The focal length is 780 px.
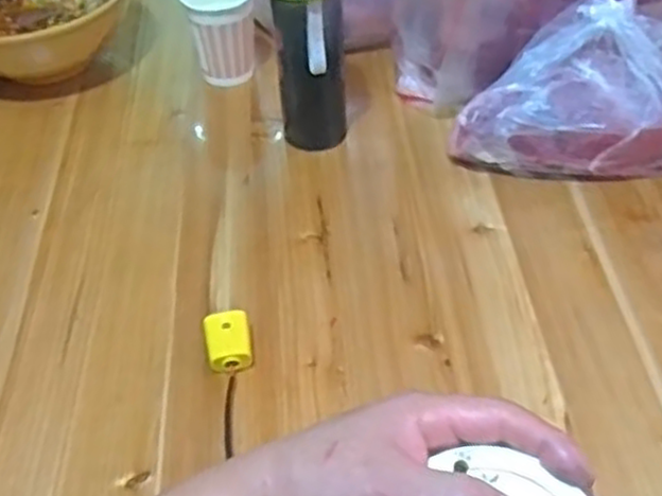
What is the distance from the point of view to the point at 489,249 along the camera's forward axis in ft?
2.14

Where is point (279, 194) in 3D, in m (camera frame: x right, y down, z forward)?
(-0.047, -0.048, 0.708)

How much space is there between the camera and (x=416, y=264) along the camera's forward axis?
2.105 ft

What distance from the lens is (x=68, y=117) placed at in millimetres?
801

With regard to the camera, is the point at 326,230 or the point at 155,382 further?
the point at 326,230

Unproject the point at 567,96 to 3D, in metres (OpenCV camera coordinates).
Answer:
(0.199, -0.127, 0.680)

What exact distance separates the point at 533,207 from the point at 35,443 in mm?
446

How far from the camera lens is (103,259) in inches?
25.49

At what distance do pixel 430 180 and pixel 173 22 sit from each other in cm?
37.9

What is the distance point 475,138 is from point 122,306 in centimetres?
33.4

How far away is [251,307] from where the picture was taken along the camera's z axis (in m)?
0.61

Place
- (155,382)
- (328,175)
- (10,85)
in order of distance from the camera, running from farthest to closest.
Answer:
(10,85) > (328,175) > (155,382)

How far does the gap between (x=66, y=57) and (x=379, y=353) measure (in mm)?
458

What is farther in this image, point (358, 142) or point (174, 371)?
point (358, 142)

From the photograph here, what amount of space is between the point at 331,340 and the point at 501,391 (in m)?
0.13

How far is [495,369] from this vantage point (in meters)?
0.56

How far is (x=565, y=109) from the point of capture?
0.67 metres

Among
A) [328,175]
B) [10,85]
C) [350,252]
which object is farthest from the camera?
[10,85]

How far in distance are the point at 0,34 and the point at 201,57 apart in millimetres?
199

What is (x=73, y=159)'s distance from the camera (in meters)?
0.75

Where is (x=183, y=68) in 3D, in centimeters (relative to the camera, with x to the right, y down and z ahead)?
(-16.0, -19.3, 84.6)

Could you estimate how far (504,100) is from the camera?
27.36 inches
